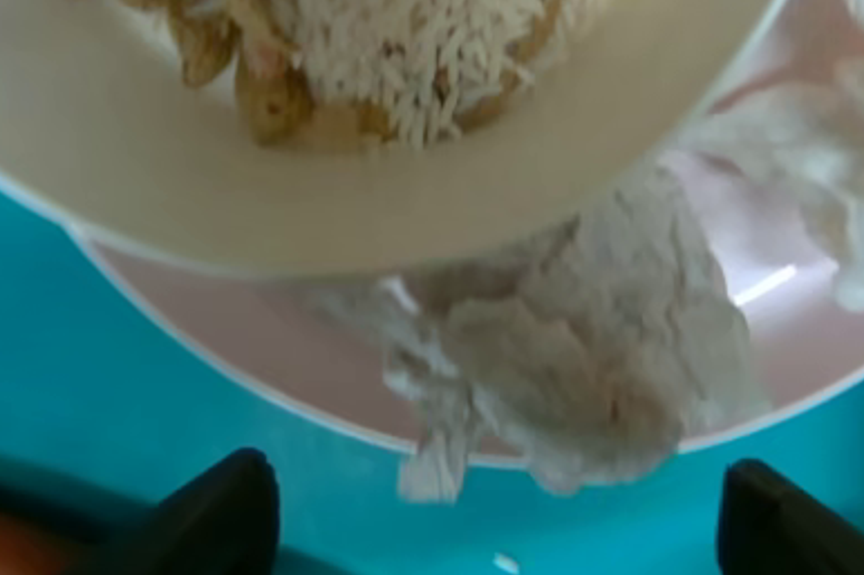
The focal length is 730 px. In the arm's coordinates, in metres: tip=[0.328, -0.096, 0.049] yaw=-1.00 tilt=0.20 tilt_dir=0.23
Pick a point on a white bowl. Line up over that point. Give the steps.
White bowl: at (14, 66)
Where the gripper would land: (489, 442)
Gap right in the image ≈ -0.061 m
Gap up in the image ≈ 0.053 m
Image right, in the arm's axes = (cos(yaw), sin(yaw)) = (cos(-1.00), sin(-1.00)) = (0.540, -0.841)
Image up, in the arm's axes = (-sin(yaw), cos(yaw)) = (0.841, 0.540)
Move = gap right × image right + gap up × image up = -0.061 × (0.540, -0.841) + 0.053 × (0.841, 0.540) = (0.012, 0.080) m
New position = tip + move = (0.328, -0.096) + (0.012, 0.080) = (0.340, -0.016) m
Distance to move = √(0.012² + 0.080²) = 0.081 m
Already lined up (within 0.02 m)? 0.081 ≥ 0.02, so no
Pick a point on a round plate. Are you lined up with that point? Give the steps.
Round plate: at (307, 365)
Where the gripper would land: (489, 442)
Gap right in the image ≈ -0.029 m
Gap up in the image ≈ 0.002 m
Image right, in the arm's axes = (cos(yaw), sin(yaw)) = (cos(-1.00), sin(-1.00)) = (0.540, -0.841)
Image up, in the arm's axes = (-sin(yaw), cos(yaw)) = (0.841, 0.540)
Move = gap right × image right + gap up × image up = -0.029 × (0.540, -0.841) + 0.002 × (0.841, 0.540) = (-0.014, 0.025) m
New position = tip + move = (0.328, -0.096) + (-0.014, 0.025) = (0.314, -0.071) m
Distance to move = √((-0.014)² + 0.025²) = 0.029 m
Lined up (within 0.02 m)? 0.029 ≥ 0.02, so no
